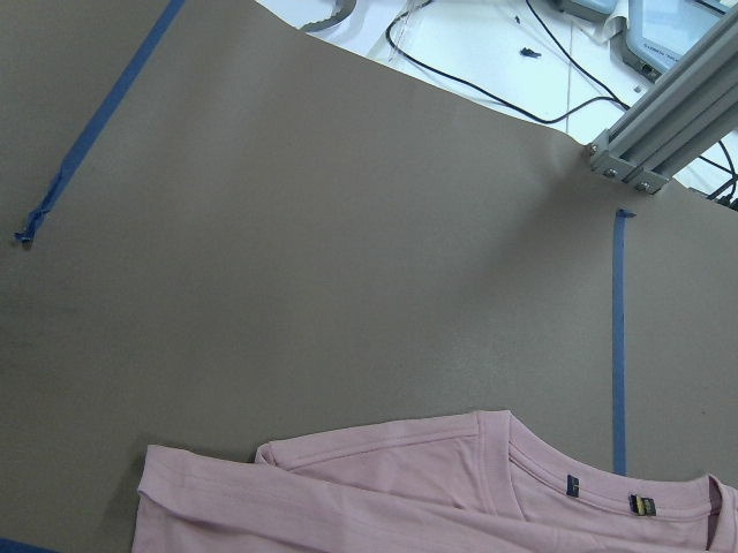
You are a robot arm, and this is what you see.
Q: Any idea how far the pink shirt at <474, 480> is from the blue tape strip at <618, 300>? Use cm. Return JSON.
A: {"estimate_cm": 19.2}
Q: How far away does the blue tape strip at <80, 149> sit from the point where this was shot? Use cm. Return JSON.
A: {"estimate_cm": 34.4}
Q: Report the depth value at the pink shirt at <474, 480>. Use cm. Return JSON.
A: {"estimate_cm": 32.2}
